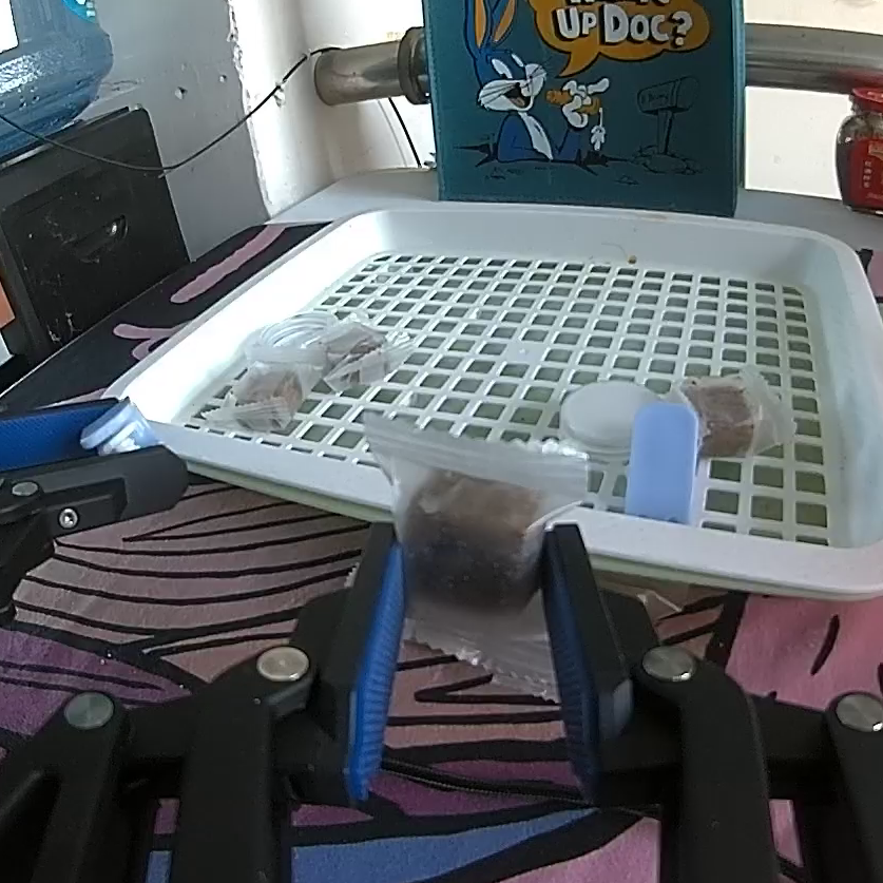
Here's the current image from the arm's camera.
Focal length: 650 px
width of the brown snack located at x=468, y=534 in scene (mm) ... 25
